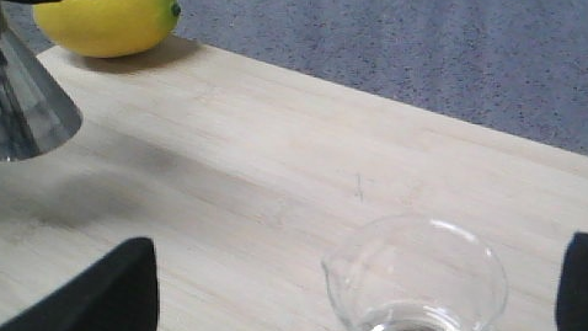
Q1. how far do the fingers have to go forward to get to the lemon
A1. 25.3 cm

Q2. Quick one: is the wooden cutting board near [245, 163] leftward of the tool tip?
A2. Yep

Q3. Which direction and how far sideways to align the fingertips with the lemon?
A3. Left: 14.1 cm

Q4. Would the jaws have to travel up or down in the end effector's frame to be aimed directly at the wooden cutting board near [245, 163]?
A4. Down

